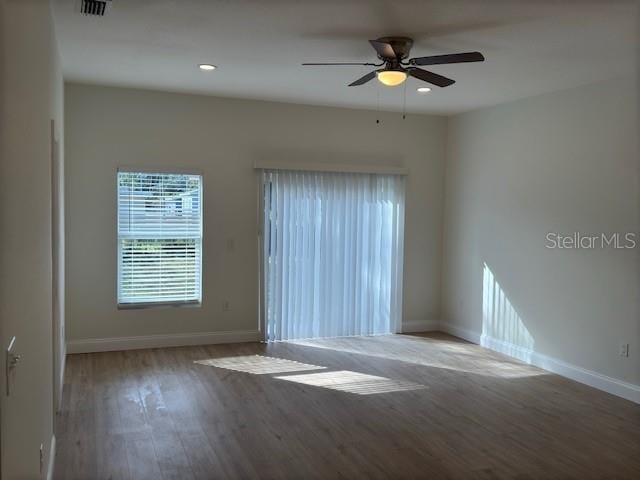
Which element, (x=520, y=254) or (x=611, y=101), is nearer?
(x=611, y=101)

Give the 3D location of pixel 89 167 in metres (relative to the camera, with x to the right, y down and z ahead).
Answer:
(-2.33, -0.73, 5.68)

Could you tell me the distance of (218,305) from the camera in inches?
246

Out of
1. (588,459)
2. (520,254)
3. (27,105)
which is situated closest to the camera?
(27,105)

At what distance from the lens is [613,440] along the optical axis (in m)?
3.87

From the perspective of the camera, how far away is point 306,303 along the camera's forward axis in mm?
6559

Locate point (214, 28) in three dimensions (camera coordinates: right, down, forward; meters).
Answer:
(-0.69, -1.39, 3.71)

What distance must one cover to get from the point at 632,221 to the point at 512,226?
1.48 metres

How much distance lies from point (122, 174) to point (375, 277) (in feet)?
10.3

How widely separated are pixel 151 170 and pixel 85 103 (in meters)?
0.90

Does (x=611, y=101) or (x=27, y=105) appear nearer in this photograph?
(x=27, y=105)

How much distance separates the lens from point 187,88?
5.70m

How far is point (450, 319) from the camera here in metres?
7.14

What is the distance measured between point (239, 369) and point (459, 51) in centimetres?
338

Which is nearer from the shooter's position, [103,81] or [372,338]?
[103,81]

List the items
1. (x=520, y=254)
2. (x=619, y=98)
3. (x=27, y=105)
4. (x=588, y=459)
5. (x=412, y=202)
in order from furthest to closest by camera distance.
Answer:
(x=412, y=202) → (x=520, y=254) → (x=619, y=98) → (x=588, y=459) → (x=27, y=105)

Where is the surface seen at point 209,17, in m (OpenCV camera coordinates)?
(-0.69, -1.38, 3.50)

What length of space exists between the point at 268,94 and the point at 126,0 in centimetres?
275

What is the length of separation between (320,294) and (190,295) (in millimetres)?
1494

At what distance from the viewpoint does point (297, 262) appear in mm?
6473

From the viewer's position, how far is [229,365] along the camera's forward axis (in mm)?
5449

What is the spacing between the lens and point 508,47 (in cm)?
403

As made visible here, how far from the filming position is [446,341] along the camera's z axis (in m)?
6.69
